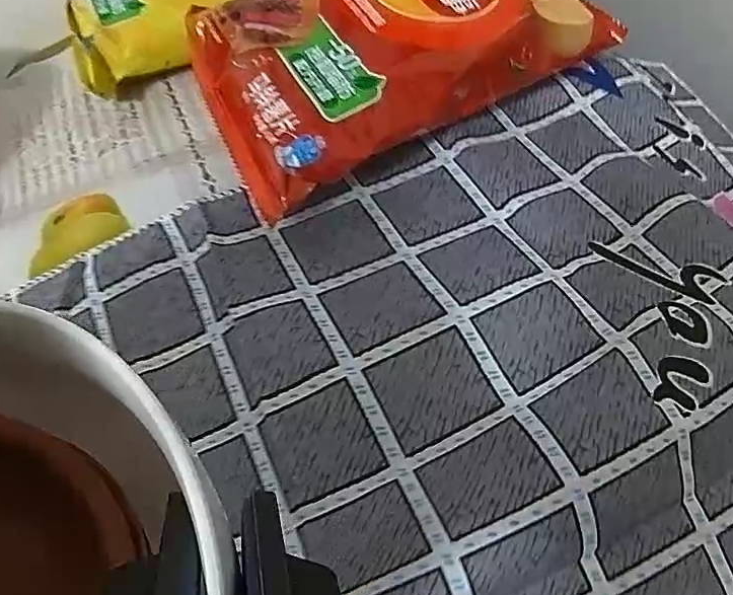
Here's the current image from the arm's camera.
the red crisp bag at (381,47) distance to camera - 9.8 in
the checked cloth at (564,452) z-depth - 7.1 in
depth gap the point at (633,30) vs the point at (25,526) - 13.4 in
